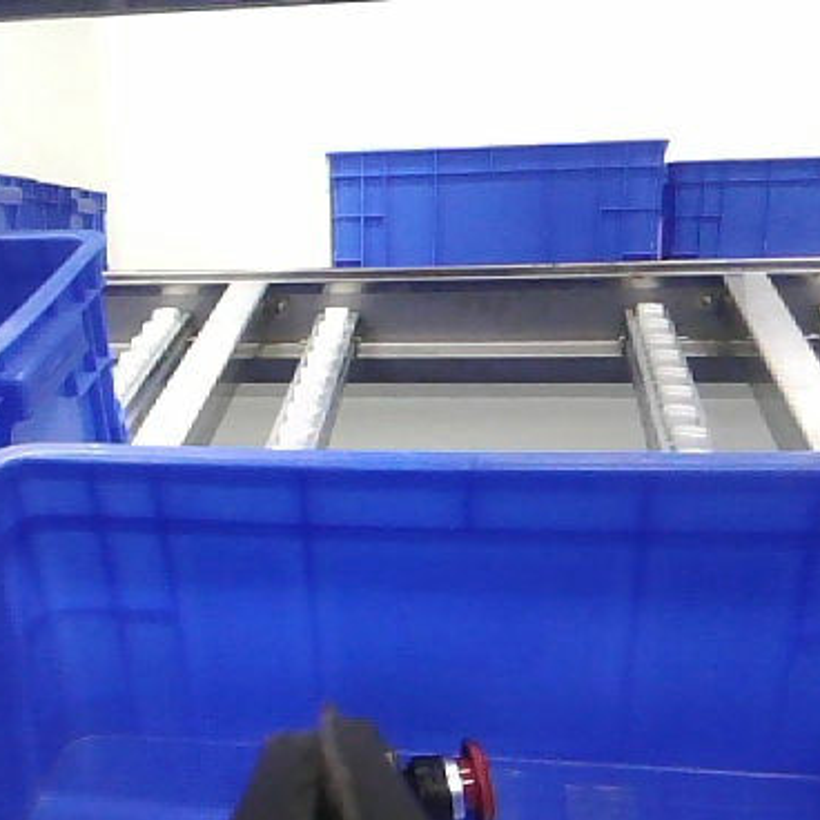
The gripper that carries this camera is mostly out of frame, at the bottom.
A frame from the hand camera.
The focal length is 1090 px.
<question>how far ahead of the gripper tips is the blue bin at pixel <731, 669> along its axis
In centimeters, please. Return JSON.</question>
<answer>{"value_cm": 32.7}</answer>
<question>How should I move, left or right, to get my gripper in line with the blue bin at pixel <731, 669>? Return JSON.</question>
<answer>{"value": "right"}</answer>
